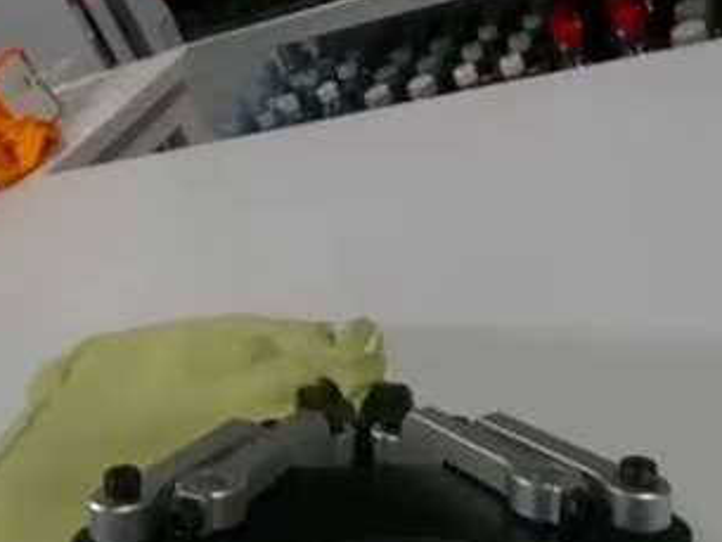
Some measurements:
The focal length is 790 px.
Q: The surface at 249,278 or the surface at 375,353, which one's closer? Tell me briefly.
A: The surface at 375,353 is in front.
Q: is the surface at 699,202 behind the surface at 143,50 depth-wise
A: no
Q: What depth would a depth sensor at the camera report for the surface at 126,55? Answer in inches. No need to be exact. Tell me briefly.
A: About 80 inches.
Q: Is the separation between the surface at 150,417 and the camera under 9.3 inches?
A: no
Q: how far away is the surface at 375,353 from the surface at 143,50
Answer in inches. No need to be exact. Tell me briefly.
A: My estimate is 74 inches.
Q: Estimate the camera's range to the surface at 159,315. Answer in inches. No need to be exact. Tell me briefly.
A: Around 17 inches.
